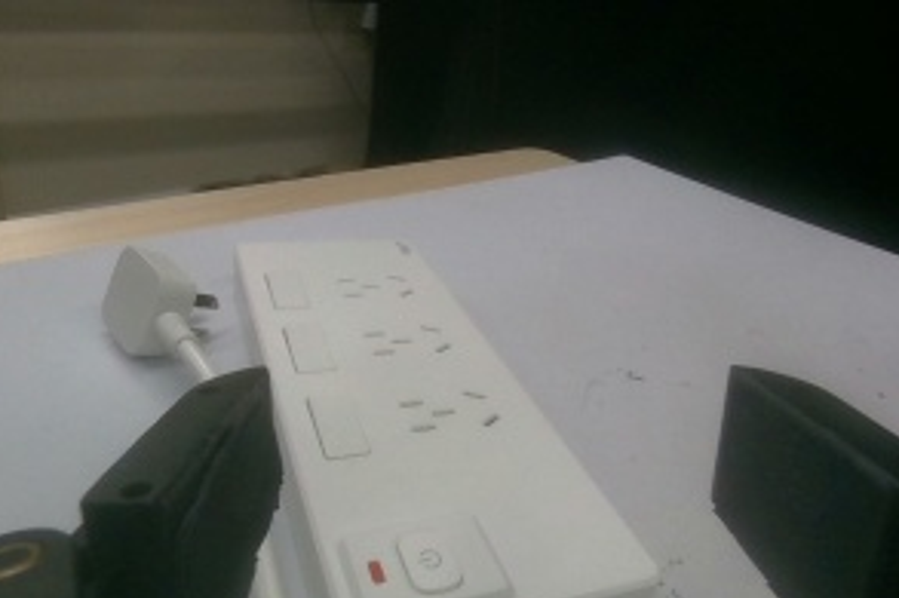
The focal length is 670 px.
Question: The plug — how wide is it in reality? I need it in cm. A rough figure will do.
Answer: 4 centimeters

Question: Of the white power strip and the plug, which sits deeper in the scene?
Answer: the plug

